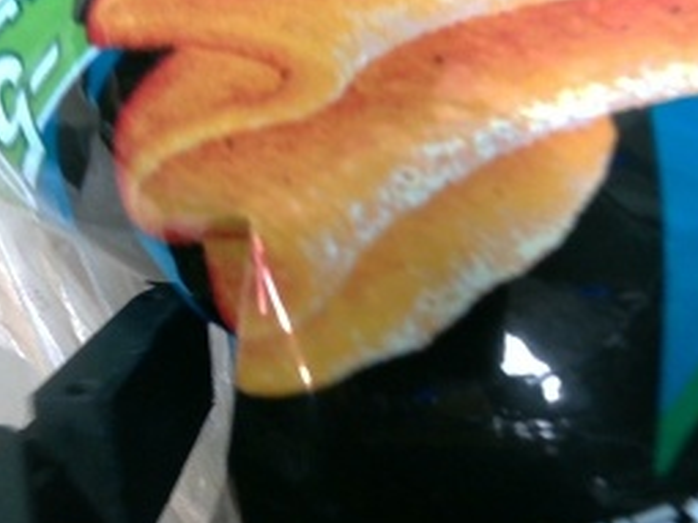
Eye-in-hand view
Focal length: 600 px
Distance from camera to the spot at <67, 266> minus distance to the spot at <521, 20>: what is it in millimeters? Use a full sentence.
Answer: Taking the spot at <521, 20> as the reference, the spot at <67, 266> is farther away by 105 mm.
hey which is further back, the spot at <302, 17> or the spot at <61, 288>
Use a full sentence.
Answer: Of the spot at <302, 17> and the spot at <61, 288>, the one farther from the camera is the spot at <61, 288>.
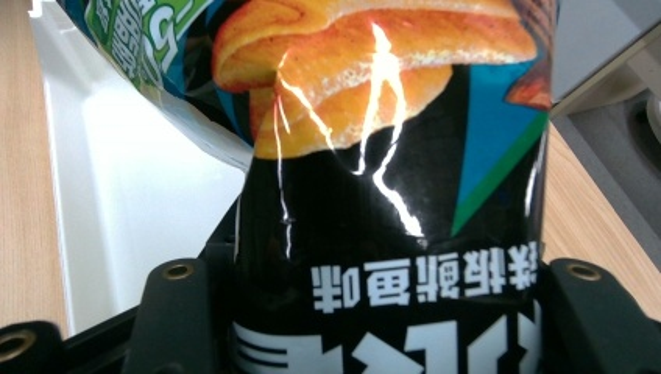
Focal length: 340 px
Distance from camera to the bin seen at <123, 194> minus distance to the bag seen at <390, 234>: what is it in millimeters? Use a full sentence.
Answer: Taking the bag seen at <390, 234> as the reference, the bin seen at <123, 194> is farther away by 210 mm.
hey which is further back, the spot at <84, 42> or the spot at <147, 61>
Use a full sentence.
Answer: Of the spot at <84, 42> and the spot at <147, 61>, the one farther from the camera is the spot at <84, 42>.
